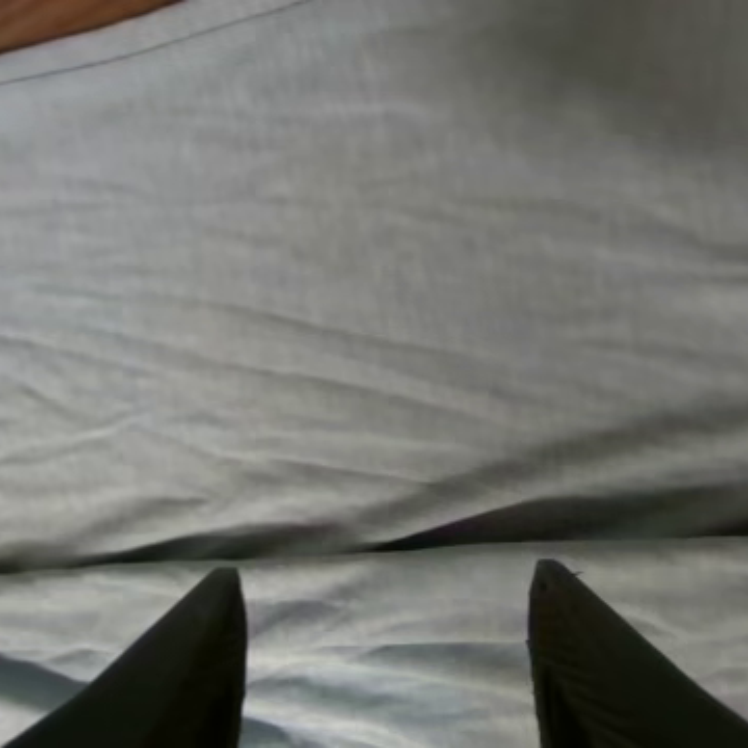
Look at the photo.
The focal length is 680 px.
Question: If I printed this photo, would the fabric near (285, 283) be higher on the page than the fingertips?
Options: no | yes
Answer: yes

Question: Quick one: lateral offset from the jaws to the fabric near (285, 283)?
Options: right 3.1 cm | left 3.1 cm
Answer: left 3.1 cm

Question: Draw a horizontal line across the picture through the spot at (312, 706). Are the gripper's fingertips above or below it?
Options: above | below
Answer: above

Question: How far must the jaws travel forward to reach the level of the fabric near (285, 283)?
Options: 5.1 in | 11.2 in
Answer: 5.1 in

